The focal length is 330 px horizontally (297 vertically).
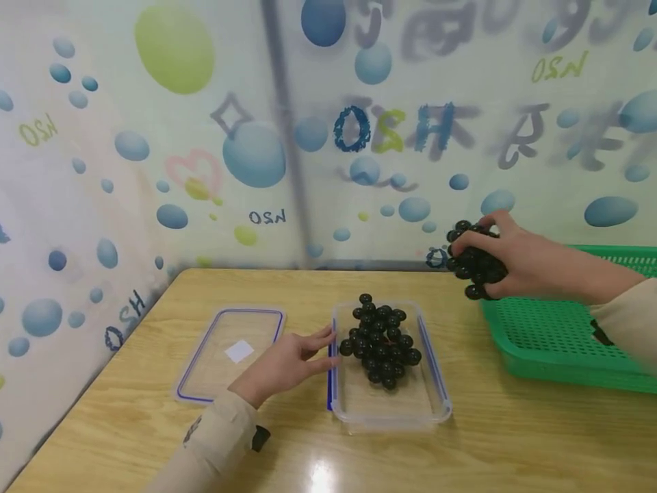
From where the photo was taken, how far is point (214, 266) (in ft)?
2.562

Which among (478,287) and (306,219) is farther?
(306,219)

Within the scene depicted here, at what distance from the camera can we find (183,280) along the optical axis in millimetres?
741

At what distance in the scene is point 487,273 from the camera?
40.3 cm

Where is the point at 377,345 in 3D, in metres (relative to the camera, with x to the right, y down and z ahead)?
(0.073, 0.164, 0.495)

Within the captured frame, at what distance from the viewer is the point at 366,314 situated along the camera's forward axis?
52.2 cm

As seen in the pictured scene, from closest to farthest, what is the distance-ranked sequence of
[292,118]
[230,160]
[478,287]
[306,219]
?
1. [478,287]
2. [292,118]
3. [230,160]
4. [306,219]

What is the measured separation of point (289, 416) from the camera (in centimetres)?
46.2

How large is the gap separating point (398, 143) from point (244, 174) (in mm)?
288

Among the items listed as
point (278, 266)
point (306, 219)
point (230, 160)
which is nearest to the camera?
point (230, 160)

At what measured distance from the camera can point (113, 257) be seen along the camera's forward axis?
0.585 meters

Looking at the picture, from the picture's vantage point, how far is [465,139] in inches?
21.73

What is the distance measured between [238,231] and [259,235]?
0.047 meters

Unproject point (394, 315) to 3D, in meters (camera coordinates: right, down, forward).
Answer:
(0.103, 0.121, 0.521)

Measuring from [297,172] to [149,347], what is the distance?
1.486ft

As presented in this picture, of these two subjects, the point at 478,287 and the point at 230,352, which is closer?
the point at 478,287

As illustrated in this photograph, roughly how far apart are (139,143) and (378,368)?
23.63 inches

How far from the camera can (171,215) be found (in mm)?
688

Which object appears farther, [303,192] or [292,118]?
[303,192]

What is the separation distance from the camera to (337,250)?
2.403 ft

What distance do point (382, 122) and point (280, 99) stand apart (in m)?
0.175

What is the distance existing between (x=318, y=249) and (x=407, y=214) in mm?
205

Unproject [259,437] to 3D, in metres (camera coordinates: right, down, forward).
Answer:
(-0.086, 0.265, 0.402)
